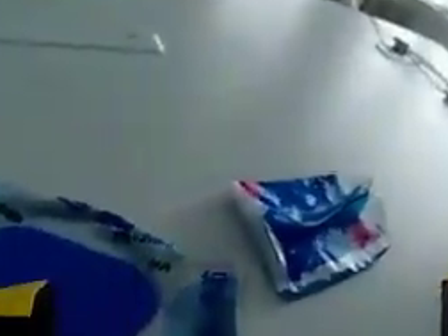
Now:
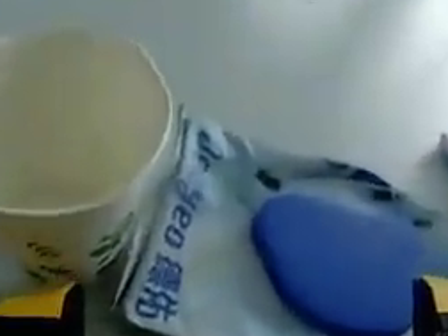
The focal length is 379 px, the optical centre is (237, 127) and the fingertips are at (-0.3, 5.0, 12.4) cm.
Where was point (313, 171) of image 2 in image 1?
[55, 210]
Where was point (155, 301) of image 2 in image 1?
out of view
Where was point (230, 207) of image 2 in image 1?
out of view
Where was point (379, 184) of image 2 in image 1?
[121, 226]
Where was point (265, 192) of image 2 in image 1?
[4, 223]
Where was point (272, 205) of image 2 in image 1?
[5, 232]
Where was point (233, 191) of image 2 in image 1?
out of view
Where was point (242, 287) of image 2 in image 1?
out of view
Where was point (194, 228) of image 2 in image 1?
out of view
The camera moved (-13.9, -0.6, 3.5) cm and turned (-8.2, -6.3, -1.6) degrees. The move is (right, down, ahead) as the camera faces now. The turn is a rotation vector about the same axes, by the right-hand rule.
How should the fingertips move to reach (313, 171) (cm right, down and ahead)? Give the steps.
In image 1: (55, 210)
Lens distortion: too large to triangulate
Estimated depth ≈ 20.9 cm
Right of the camera = (x − centre x) × depth / focal length = (313 − 237) × 20.9 / 379 = 4.2 cm
Down from the camera = (y − centre y) × depth / focal length = (171 − 127) × 20.9 / 379 = 2.4 cm
Offset = (right, down, depth) − fingertips = (4.2, 2.4, 20.9) − (-0.3, 5.0, 12.4) = (4.5, -2.6, 8.5) cm
Would the fingertips close on that exact spot? no
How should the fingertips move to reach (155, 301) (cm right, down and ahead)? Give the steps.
In image 1: out of view, so can't triangulate
Estimated depth ≈ 13.1 cm
Right of the camera ≈ -3.2 cm
Down from the camera ≈ 6.6 cm
Offset = (right, down, depth) − fingertips = (-3.2, 6.6, 13.1) − (-0.3, 5.0, 12.4) = (-2.9, 1.6, 0.7) cm
Would the fingertips close on that exact spot? maybe
